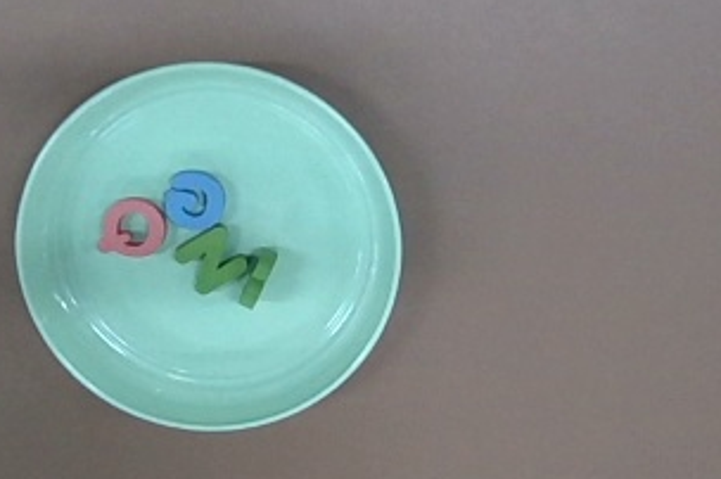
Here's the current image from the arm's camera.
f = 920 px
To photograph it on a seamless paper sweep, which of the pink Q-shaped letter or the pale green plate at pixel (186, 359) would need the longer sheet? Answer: the pale green plate
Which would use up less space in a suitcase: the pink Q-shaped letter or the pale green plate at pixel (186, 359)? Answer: the pink Q-shaped letter
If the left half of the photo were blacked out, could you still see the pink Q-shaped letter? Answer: no
